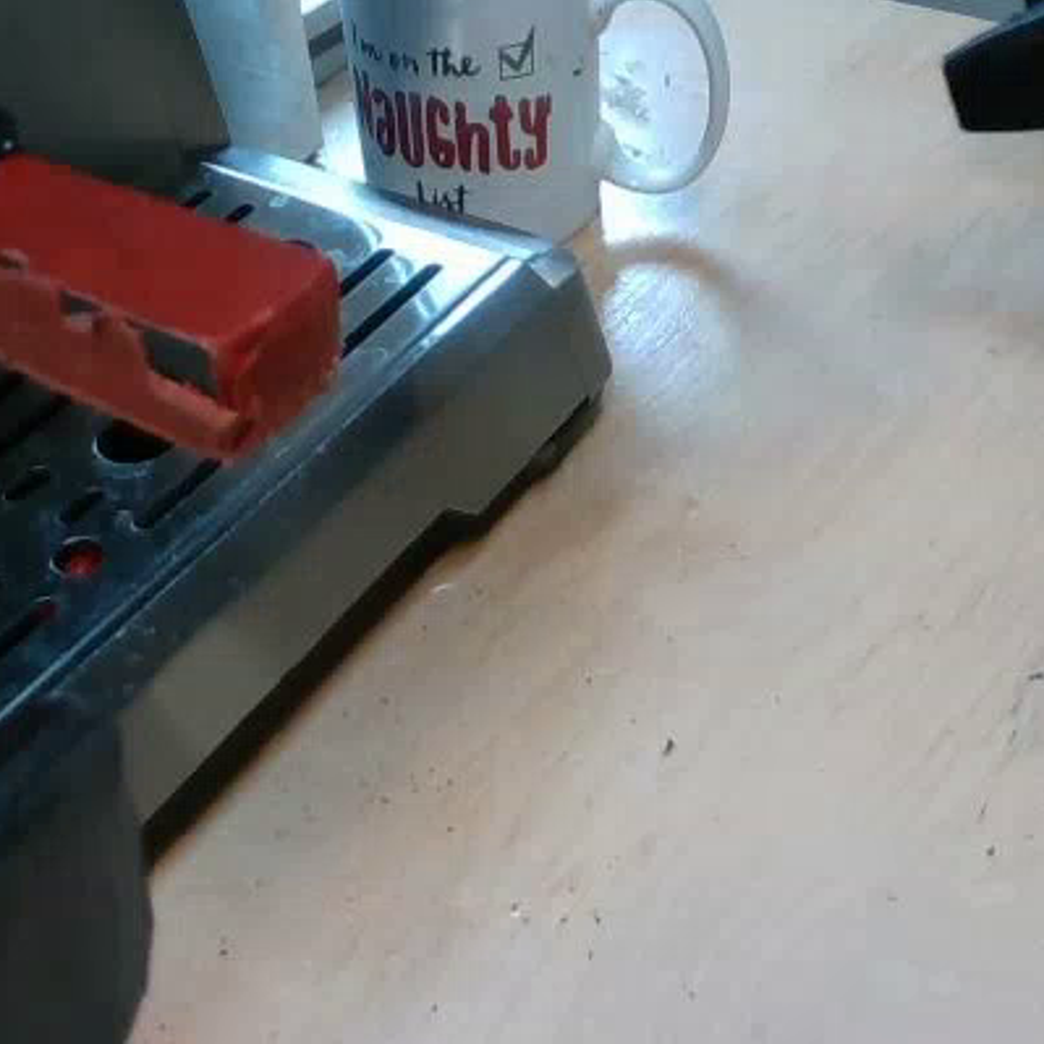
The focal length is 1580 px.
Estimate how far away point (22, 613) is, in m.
0.327
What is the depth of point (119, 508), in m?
0.350
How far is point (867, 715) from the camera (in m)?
0.371
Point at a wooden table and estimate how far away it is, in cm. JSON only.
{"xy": [914, 574], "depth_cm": 40.7}
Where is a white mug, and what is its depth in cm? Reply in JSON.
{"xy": [482, 51], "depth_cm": 47.5}
